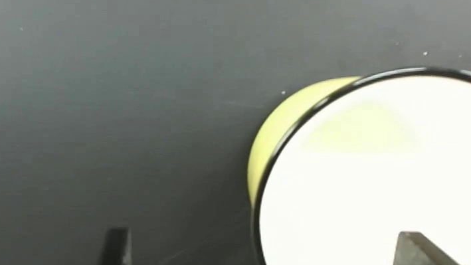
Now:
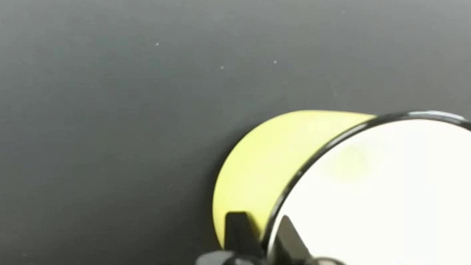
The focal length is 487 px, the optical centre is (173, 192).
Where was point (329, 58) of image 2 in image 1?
out of view
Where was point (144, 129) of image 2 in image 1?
out of view
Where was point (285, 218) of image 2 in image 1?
moved
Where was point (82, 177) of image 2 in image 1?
out of view
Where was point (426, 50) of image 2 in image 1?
out of view
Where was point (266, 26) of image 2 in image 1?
out of view
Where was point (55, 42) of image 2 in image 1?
out of view
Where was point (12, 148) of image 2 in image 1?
out of view
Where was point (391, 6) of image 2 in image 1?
out of view
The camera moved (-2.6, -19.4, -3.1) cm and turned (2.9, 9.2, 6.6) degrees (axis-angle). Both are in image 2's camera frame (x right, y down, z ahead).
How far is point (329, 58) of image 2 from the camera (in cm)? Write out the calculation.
Same point in image 1: out of view, so can't triangulate
Depth ≈ 23.0 cm
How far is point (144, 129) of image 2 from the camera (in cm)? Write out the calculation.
Same point in image 1: out of view, so can't triangulate
Depth ≈ 22.6 cm
